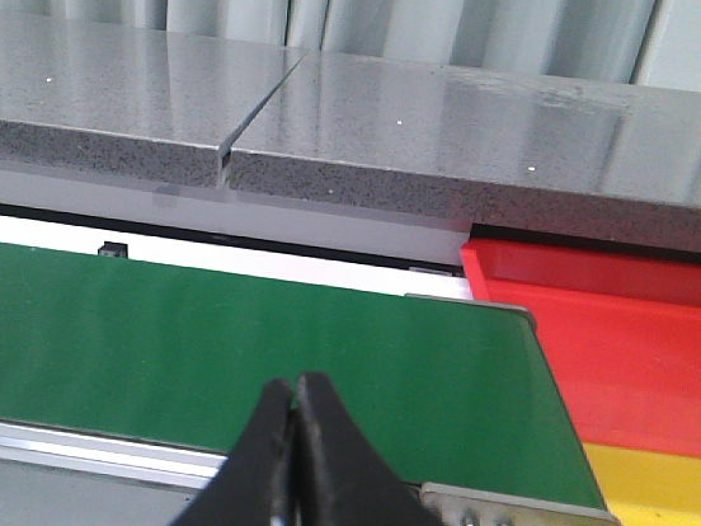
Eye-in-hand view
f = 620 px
**Question:** Give the sideways, vertical and forward/back distances from the fingertips to the yellow tray at <650, 497>.
**Answer:** 188 mm to the right, 169 mm down, 174 mm forward

